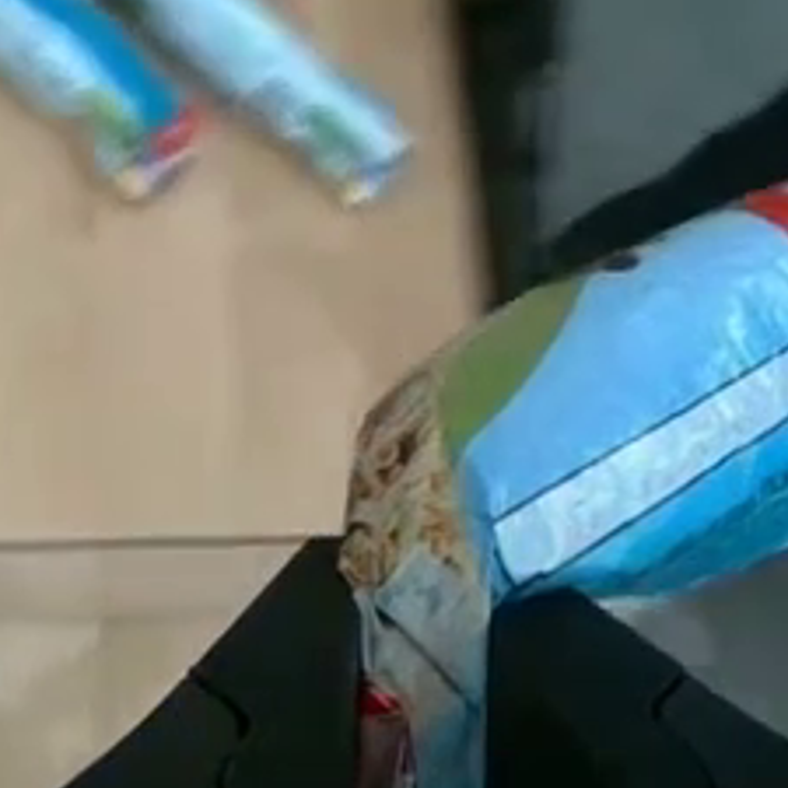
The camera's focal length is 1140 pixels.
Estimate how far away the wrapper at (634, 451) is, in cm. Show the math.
Actual size ≈ 3.1 cm
Opposite edges: (516, 301), (730, 574)
Apparent size = √((730 − 516)² + (574 − 301)²) = 347 px
Distance = focal length × actual size ÷ apparent size = 1140 × 3.1 ÷ 347 = 10.2 cm
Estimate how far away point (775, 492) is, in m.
0.099
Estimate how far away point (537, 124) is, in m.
0.435
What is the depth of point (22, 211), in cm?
37.9
